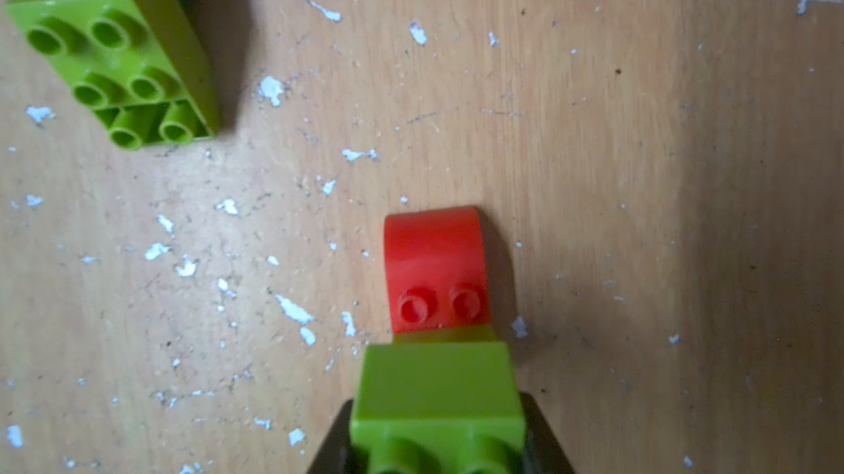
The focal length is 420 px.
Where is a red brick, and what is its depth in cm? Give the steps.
Location: (434, 256)
Edge pixels: (386, 280), (486, 269)
Span in pixels = sqrt((486 - 386)**2 + (280 - 269)**2) = 101 px
Real span ~ 3.1 cm
Distance from the camera = focal length * real span / span in pixels = 420 * 3.1 / 101 = 12.9 cm
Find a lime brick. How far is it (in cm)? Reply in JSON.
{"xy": [437, 387], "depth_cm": 8.0}
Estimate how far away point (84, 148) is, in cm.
14.5
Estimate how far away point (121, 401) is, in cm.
15.4
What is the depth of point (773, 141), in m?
0.147
